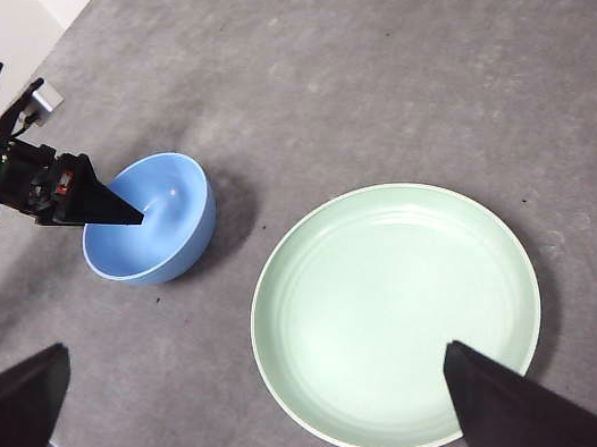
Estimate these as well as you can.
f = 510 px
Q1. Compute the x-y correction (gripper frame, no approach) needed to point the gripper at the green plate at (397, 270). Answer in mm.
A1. Move 106 mm to the right and 92 mm down.

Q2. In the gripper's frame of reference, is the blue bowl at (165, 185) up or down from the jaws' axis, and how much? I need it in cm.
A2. The up/down move of the end effector in its own frame that lines it up with the blue bowl at (165, 185) is 6.6 cm down.

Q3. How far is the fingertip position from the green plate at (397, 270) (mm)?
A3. Approximately 284 mm.

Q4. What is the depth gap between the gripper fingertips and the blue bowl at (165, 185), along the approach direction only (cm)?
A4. Looks like 39.0 cm.

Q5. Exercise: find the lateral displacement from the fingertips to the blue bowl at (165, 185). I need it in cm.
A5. 9.1 cm to the left.

